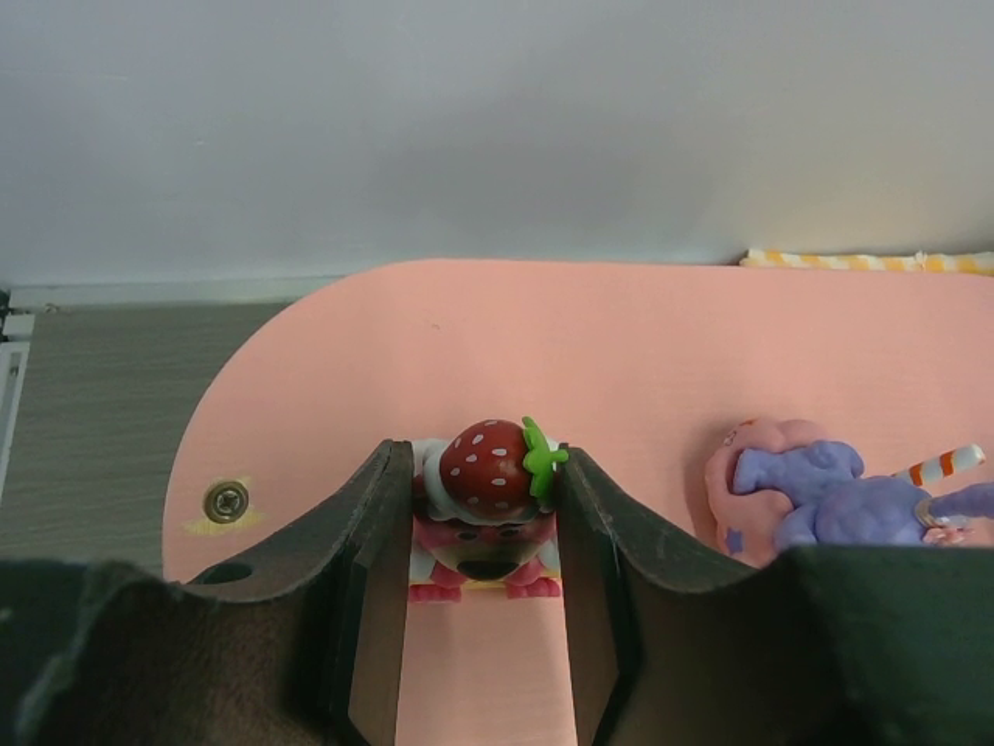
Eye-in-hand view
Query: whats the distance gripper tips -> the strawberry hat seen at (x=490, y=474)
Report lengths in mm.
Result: 19
